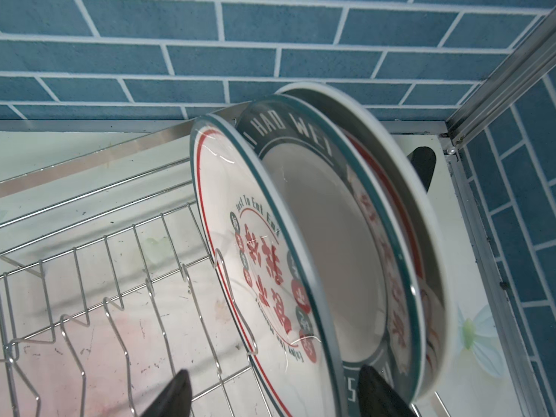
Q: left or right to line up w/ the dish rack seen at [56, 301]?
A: left
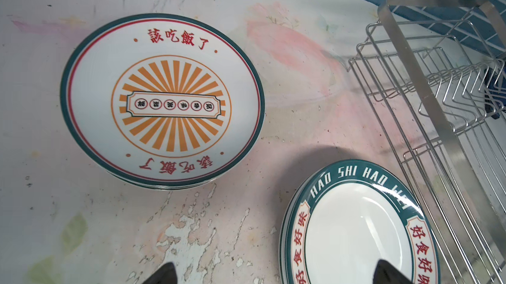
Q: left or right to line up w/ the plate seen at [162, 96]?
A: left
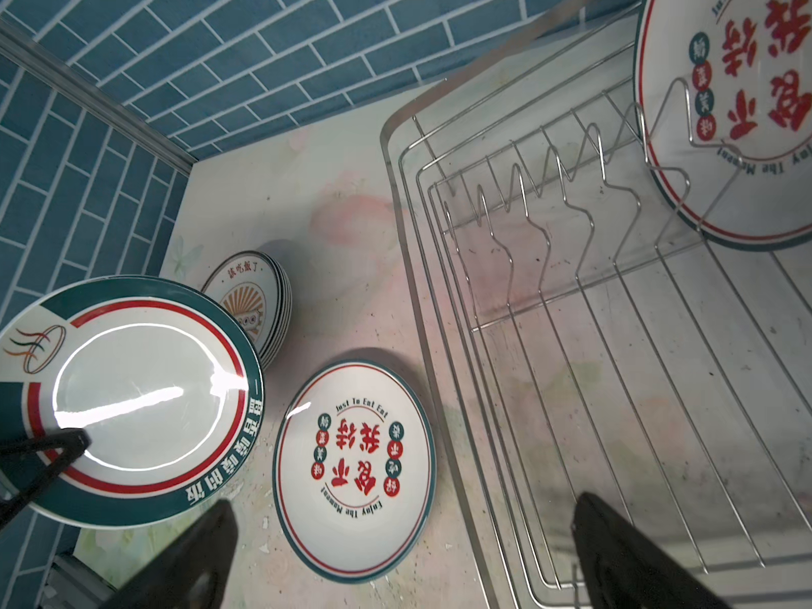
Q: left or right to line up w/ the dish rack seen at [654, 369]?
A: right
